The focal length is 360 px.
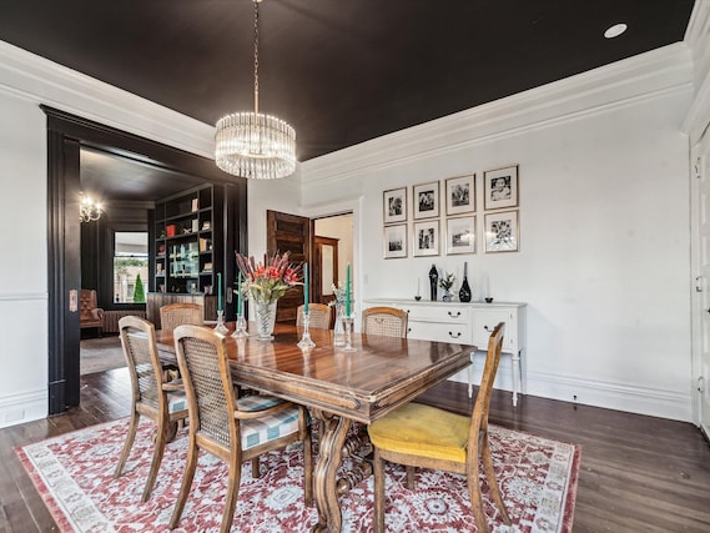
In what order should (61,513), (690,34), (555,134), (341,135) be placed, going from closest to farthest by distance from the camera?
(61,513) < (690,34) < (555,134) < (341,135)

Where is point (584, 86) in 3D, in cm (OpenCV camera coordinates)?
(205, -161, 330)

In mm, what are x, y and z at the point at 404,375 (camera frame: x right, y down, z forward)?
(202, 448, 1487)

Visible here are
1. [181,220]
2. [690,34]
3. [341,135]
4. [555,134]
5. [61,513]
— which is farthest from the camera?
[181,220]

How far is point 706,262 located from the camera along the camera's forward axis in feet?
8.64

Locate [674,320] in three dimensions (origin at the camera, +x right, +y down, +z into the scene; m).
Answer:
(2.53, 0.43, 2.97)

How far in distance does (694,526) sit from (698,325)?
1749 millimetres

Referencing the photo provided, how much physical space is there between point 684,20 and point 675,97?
614 millimetres

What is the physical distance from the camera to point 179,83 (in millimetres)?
3178

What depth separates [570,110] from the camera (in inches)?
134

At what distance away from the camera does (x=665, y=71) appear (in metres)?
3.01

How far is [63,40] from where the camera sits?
8.47 ft

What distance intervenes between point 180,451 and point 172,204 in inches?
213

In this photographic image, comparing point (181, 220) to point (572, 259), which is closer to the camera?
point (572, 259)

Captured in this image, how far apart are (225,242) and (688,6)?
4.64m

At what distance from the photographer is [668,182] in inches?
119

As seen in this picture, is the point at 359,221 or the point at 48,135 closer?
the point at 48,135

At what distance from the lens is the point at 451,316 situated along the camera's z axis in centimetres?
359

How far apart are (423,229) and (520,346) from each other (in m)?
1.64

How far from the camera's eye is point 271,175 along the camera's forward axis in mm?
3110

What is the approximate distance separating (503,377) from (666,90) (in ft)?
9.29

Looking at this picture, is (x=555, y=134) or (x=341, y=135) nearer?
(x=555, y=134)

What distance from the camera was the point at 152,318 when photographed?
20.5 ft
